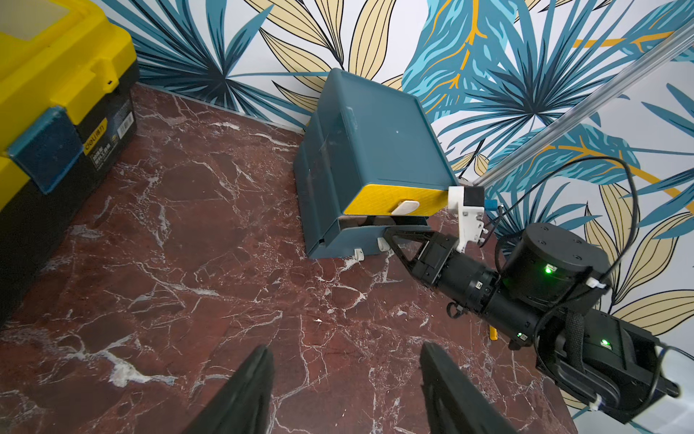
Compute the depth of the spot at pixel <235, 276> in camera coordinates. -> It's 38.6 centimetres away.
In this picture, how far from the camera is the spot at pixel <468, 119>? -> 68.3 centimetres from the camera.
What distance separates the spot at pixel <185, 390> from the camera? -> 30.1 centimetres, roughly.
what depth is the teal drawer seen at <376, 142> at -> Approximately 34.6 centimetres.
Tell me which of the spot at pixel <169, 303> and the spot at pixel <621, 51> sits nearer to the lens. -> It looks like the spot at pixel <169, 303> is nearer.
